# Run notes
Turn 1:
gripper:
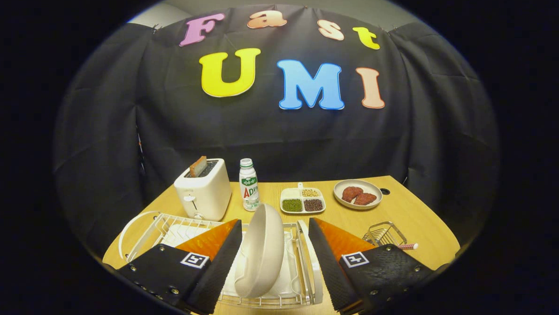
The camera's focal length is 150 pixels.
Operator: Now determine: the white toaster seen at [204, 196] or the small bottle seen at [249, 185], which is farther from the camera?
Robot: the small bottle
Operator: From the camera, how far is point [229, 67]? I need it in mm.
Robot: 625 mm
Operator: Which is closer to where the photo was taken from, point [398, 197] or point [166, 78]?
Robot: point [398, 197]
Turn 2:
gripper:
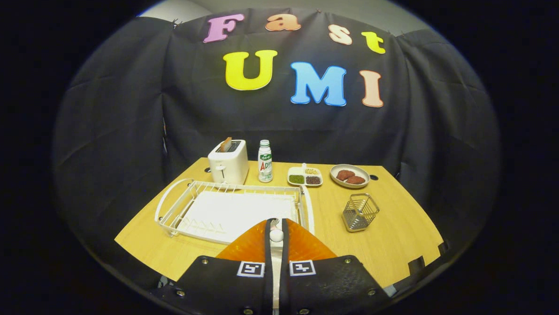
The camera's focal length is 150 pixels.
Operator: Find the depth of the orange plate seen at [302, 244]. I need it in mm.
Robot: 94 mm
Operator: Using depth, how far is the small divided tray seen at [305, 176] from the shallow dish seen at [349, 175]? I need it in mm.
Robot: 217 mm
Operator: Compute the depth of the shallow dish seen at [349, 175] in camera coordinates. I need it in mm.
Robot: 667 mm
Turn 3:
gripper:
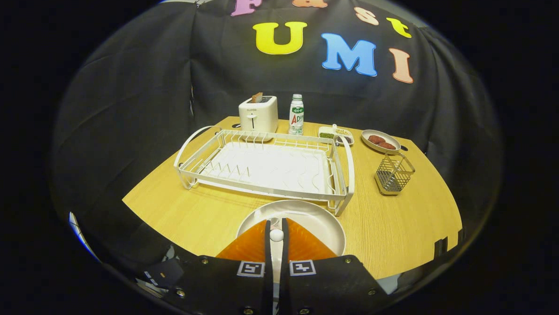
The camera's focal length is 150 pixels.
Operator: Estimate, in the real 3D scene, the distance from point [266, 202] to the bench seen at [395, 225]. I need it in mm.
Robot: 315 mm
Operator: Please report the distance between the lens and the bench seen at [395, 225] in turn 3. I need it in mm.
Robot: 244 mm
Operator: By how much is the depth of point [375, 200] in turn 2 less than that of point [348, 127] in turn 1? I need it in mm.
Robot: 277 mm
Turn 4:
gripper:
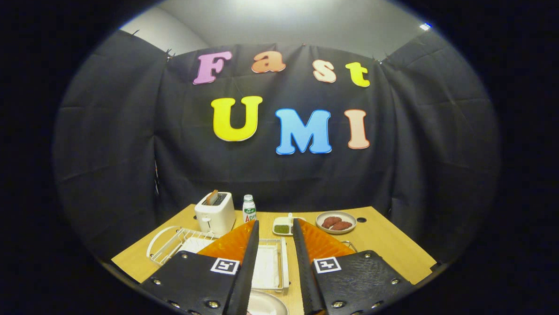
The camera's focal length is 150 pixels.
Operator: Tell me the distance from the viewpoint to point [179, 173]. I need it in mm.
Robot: 858 mm
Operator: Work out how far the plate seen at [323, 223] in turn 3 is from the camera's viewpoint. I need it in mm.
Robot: 268 mm
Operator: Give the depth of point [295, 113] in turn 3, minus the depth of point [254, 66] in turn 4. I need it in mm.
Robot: -336 mm
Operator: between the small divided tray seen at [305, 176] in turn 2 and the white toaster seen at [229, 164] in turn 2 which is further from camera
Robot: the small divided tray
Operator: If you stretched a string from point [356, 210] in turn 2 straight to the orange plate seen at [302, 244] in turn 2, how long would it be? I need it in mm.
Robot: 334 mm
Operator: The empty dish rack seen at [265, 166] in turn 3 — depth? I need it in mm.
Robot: 441 mm
